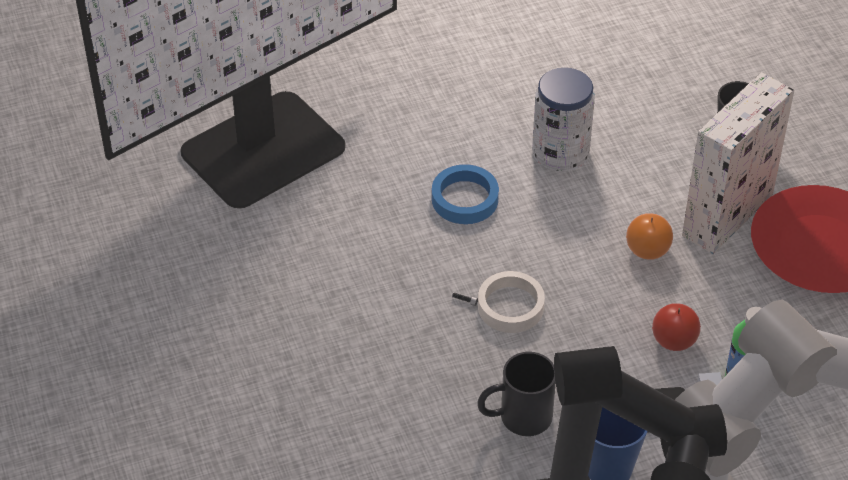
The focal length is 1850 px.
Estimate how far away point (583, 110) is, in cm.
277.5
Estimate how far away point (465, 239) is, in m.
2.78
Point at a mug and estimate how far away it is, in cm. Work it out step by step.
Pixel: (524, 394)
Endpoints: (505, 425), (546, 357)
Size in the image = √((546 - 505)² + (425 - 357)²) = 79 px
Physical size ≈ 11.2 cm
Depth = focal length · physical size / size in the image = 1850 · 11.2 / 79 = 262.3 cm
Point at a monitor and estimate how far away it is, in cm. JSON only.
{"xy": [208, 65], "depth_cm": 268.8}
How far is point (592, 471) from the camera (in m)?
2.47
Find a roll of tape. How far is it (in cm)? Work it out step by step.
Pixel: (465, 212)
Endpoints: (432, 194), (498, 194)
Size in the image = 498 - 432 = 66 px
Physical size ≈ 10.0 cm
Depth = focal length · physical size / size in the image = 1850 · 10.0 / 66 = 280.3 cm
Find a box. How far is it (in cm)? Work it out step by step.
Pixel: (736, 162)
Endpoints: (717, 249), (752, 81)
Size in the image = √((752 - 717)² + (249 - 81)²) = 172 px
Physical size ≈ 25.9 cm
Depth = focal length · physical size / size in the image = 1850 · 25.9 / 172 = 278.6 cm
